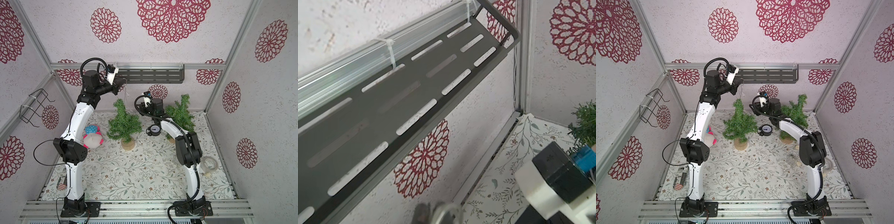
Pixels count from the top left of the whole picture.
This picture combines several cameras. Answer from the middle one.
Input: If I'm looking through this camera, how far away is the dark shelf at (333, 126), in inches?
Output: 9.5 in.
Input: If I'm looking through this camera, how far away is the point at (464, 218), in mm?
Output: Looks like 567 mm.
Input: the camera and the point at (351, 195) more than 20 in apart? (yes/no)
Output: no
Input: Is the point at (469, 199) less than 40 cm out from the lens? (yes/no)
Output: no
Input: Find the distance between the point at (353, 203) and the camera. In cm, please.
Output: The depth is 22.3 cm.
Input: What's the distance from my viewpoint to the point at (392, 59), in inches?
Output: Around 11.9 in.
